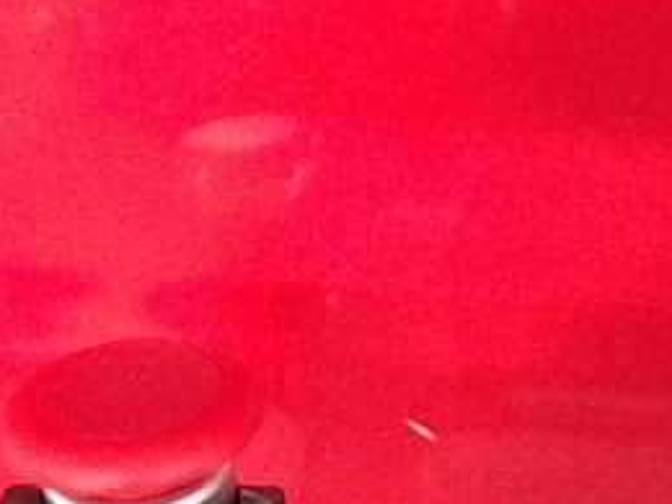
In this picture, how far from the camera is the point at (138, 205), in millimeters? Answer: 204 millimeters
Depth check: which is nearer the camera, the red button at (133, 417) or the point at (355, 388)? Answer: The red button at (133, 417)
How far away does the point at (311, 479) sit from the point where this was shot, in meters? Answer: 0.229 meters
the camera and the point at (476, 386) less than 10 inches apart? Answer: Yes
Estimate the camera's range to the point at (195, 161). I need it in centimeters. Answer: 20.0 centimeters
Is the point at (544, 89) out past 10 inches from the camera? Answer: No
